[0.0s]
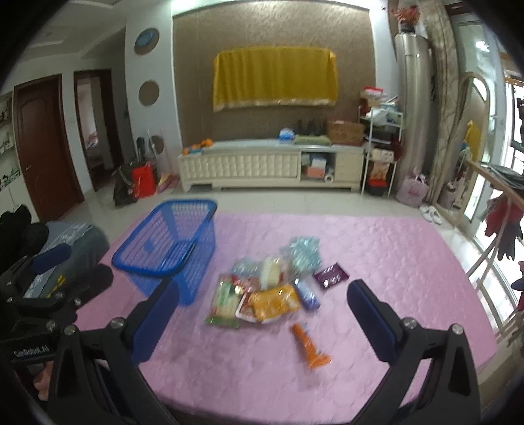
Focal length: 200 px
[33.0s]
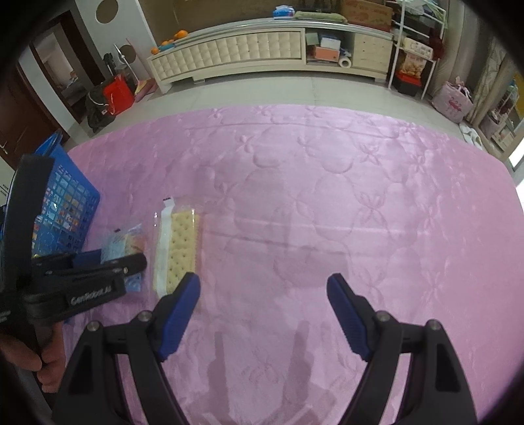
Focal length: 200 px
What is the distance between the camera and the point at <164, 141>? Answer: Approx. 245 mm.
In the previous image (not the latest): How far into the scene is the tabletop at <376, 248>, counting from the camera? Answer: Approx. 477 mm.
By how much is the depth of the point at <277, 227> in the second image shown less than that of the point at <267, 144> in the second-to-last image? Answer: 1405 mm.
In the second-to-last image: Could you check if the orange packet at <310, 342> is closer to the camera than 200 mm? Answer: No.
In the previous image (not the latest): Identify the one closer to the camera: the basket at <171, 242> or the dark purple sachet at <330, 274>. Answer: The dark purple sachet.
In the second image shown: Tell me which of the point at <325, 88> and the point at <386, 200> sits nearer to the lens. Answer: The point at <386, 200>.
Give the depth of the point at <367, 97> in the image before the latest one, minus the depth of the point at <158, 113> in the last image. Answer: 267 mm.
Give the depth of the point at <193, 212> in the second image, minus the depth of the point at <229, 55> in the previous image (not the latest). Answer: -1125 mm.
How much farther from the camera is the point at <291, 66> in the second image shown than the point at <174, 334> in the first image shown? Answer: 652 mm.
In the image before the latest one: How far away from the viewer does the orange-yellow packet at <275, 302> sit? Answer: Approx. 353 mm.
